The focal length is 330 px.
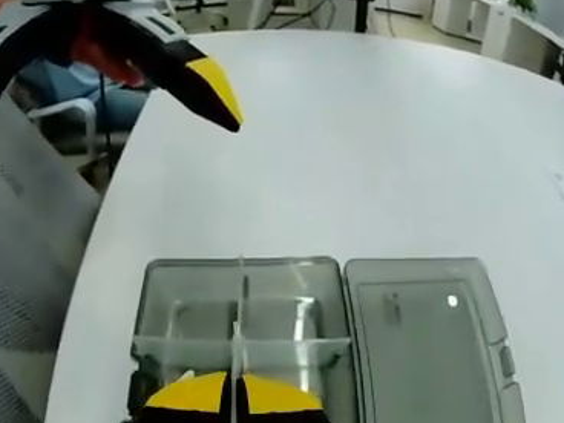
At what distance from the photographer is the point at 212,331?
0.200 meters

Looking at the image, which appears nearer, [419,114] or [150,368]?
[150,368]

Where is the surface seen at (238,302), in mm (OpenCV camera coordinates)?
(-28, 60, 208)

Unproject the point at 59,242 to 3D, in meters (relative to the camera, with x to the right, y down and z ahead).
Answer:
(-0.193, 0.026, 0.234)

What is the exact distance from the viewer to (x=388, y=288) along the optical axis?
19.7cm

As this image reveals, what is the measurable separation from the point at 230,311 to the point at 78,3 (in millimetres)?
240

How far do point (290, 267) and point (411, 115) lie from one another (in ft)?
1.053

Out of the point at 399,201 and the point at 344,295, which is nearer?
the point at 344,295

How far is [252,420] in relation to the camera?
0.242 feet

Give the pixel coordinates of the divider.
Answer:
(236, 350)

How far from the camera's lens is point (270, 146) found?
0.339 m

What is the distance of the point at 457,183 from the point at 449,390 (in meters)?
0.228

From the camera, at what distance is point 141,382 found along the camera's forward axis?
13.9 centimetres

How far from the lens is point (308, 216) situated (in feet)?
0.900

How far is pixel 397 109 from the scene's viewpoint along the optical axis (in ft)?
1.356

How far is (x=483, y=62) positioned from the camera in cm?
65.3

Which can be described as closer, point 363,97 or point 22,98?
point 363,97

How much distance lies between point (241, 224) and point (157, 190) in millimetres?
93
